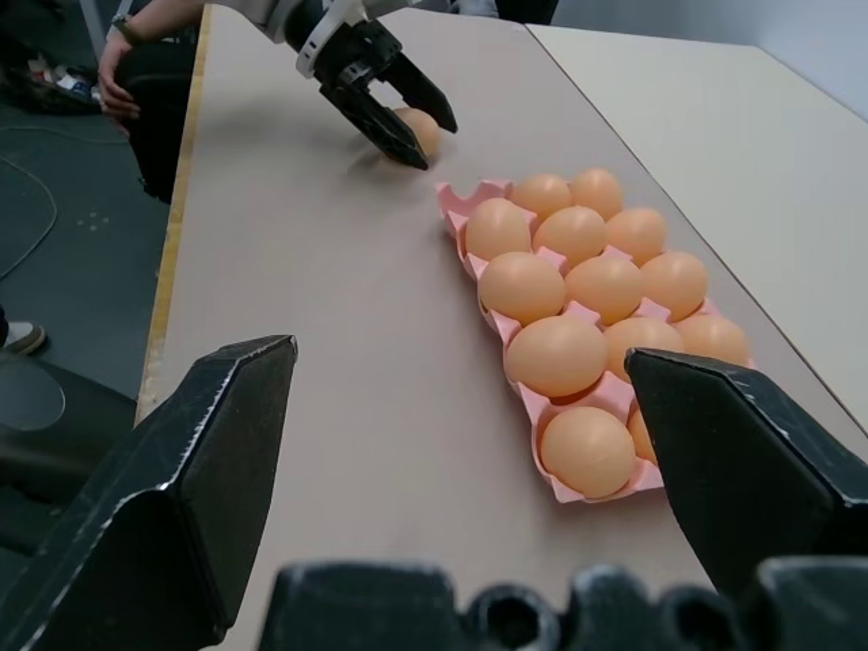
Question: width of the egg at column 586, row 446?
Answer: 0.040 m

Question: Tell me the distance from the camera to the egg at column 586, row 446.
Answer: 0.226 m

